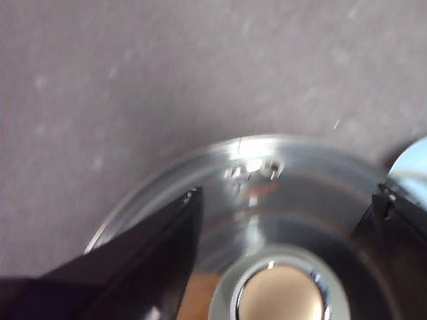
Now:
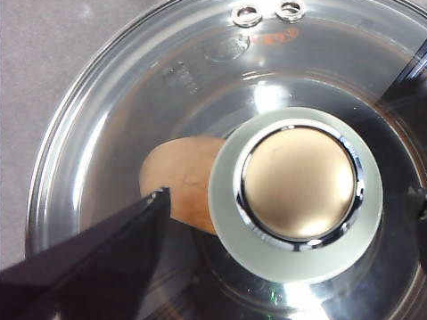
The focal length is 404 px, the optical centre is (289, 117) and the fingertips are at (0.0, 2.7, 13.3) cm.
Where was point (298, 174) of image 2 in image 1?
[280, 307]
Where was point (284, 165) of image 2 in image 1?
[268, 298]
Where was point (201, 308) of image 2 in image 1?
out of view
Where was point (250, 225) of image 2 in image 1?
out of view
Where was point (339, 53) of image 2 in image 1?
[311, 200]
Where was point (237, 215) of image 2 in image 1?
out of view
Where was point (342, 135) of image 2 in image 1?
[314, 270]
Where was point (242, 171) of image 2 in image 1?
[237, 302]
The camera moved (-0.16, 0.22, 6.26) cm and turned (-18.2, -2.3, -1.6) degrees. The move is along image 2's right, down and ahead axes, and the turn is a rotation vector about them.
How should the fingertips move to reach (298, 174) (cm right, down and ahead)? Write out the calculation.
In image 1: (280, 307)
Lens distortion: small
With the camera's turn undone = (280, 307) rotated by (18.2, 2.3, 1.6) degrees = (293, 166)
Disparity in y = 166 − 174 = -8 px, too small to triangulate
Depth ≈ 13.8 cm
Right of the camera = (x − centre x) × depth ÷ focal length = (298 − 289) × 13.8 ÷ 404 = 0.3 cm
Down from the camera = (y − centre y) × depth ÷ focal length = (174 − 117) × 13.8 ÷ 404 = 1.9 cm
From the fingertips = (right, down, depth) − fingertips = (0.3, 1.9, 13.8) − (0.0, 2.7, 13.3) = (0.3, -0.8, 0.5) cm
Would the fingertips close on that exact spot? maybe
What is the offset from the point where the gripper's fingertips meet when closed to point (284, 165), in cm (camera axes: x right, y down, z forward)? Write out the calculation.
In image 1: (268, 298)
Lens distortion: small
With the camera's turn undone = (268, 298) rotated by (18.2, 2.3, 1.6) degrees = (283, 158)
Disparity in y = 158 − 165 = -7 px, too small to triangulate
Depth ≈ 14.0 cm
Right of the camera = (x − centre x) × depth ÷ focal length = (284 − 289) × 14.0 ÷ 404 = -0.2 cm
Down from the camera = (y − centre y) × depth ÷ focal length = (165 − 117) × 14.0 ÷ 404 = 1.7 cm
From the fingertips = (right, down, depth) − fingertips = (-0.2, 1.7, 14.0) − (0.0, 2.7, 13.3) = (-0.2, -1.0, 0.7) cm
Would the fingertips close on that exact spot? maybe
